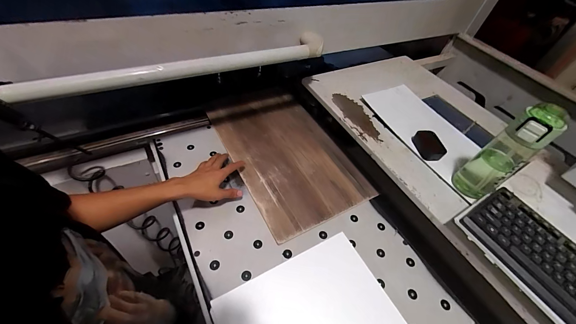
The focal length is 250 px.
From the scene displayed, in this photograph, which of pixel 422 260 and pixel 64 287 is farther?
pixel 422 260

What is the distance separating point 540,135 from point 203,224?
2.193 ft

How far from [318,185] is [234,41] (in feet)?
1.423

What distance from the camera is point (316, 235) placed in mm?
593

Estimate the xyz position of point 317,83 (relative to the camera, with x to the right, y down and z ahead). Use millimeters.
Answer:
(95, -257, 803)

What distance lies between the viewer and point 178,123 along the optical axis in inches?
31.53

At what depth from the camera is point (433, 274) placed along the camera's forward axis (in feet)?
1.865

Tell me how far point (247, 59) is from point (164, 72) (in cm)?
18.4

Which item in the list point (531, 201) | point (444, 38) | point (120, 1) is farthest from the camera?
point (444, 38)

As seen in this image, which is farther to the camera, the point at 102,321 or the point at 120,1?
the point at 120,1

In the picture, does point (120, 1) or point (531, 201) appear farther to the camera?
point (120, 1)

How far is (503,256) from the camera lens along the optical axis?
1.432ft

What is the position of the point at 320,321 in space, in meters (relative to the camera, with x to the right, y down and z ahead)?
(0.062, 0.301, 0.465)

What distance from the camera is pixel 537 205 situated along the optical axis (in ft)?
1.669

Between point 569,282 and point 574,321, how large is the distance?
0.189 feet

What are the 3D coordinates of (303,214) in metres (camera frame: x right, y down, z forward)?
(0.040, 0.133, 0.619)

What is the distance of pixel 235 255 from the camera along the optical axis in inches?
21.36

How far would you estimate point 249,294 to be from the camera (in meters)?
0.450

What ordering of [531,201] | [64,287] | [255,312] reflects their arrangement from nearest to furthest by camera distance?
[64,287], [255,312], [531,201]

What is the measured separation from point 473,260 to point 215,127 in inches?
28.93

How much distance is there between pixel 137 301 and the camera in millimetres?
307

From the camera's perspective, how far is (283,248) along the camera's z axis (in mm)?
564

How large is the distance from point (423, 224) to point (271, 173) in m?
0.624
